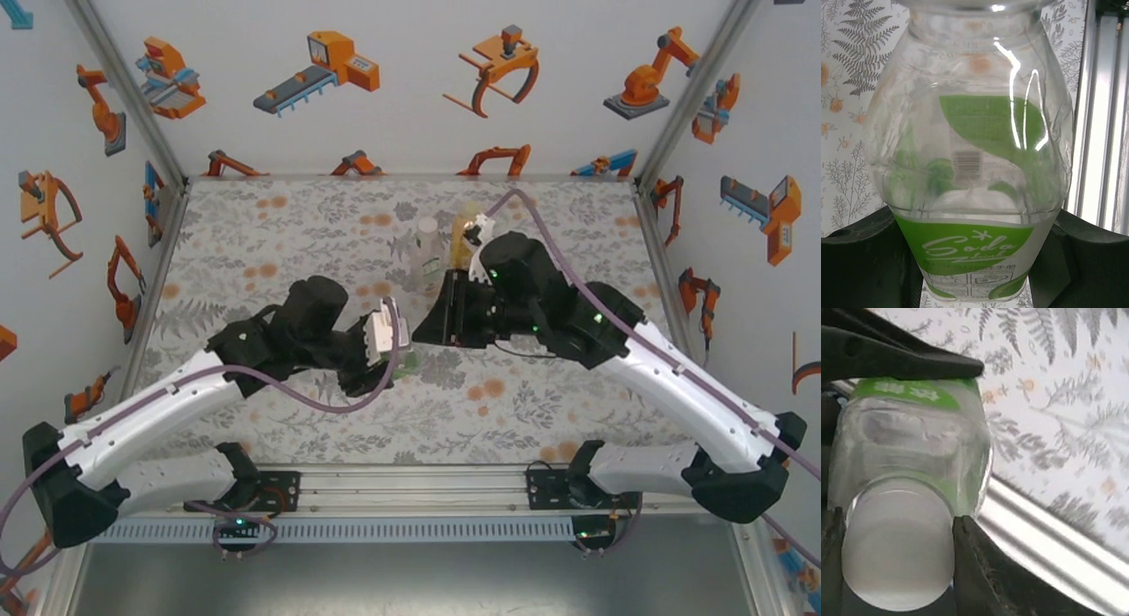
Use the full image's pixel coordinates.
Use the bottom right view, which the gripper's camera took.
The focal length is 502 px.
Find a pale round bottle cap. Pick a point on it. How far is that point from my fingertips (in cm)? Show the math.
Where the fingertips would meet: at (900, 522), depth ≈ 14.9 cm
Pale round bottle cap: at (897, 536), depth ≈ 13.5 cm
Ahead = object depth − fingertip depth = 13.5 − 14.9 = -1.4 cm
Right of the fingertips ≈ 0.0 cm
Down from the fingertips ≈ 0.2 cm
Total distance = √(ahead² + right² + down²) = √((-1.4)² + 0.0² + 0.2²) = 1.4 cm
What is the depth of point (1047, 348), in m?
0.42
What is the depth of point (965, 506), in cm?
17.2
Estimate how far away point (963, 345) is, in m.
0.47
